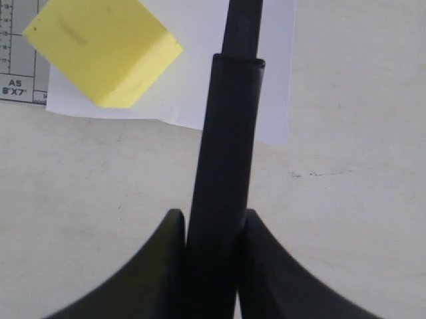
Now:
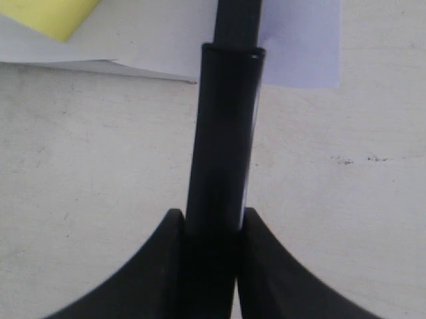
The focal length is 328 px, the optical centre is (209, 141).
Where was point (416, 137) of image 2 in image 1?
[339, 162]
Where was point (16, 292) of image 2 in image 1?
[85, 255]
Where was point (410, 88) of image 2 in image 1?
[336, 132]
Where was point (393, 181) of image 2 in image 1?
[325, 188]
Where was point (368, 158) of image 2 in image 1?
[310, 174]
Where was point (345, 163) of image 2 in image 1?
[297, 177]
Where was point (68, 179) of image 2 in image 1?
[121, 183]
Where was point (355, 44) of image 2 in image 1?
[303, 104]
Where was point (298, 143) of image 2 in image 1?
[268, 164]
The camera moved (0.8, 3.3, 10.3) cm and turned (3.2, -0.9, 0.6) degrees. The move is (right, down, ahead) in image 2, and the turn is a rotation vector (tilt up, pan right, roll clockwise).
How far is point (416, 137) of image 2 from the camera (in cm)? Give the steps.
Match in image 1: (339, 162)
Lens distortion: small
Corrected for the turn = (339, 162) rotated by (-3.2, 0.9, -0.6) degrees = (346, 179)
Disparity in x = 346 − 416 = -70 px
Pixels from centre = 346 − 209 = 137 px
Depth = (focal length × move right − pixels from centre × move ahead) / disparity = (328 × 0.8 − 137 × 10.3) / (-70) = (262.4 − 1411.1) / (-70) = -1148.7 / (-70) = 16.4 cm
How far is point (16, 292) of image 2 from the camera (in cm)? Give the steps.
Match in image 1: (85, 255)
Lens distortion: small
Corrected for the turn = (85, 255) rotated by (-3.2, 0.9, -0.6) degrees = (90, 277)
Disparity in x = 90 − 16 = 74 px
Pixels from centre = 90 − 209 = -119 px
Depth = (focal length × move right − pixels from centre × move ahead) / disparity = (328 × 0.8 − (-119) × 10.3) / 74 = (262.4 − (-1225.7)) / 74 = 1488.1 / 74 = 20.1 cm
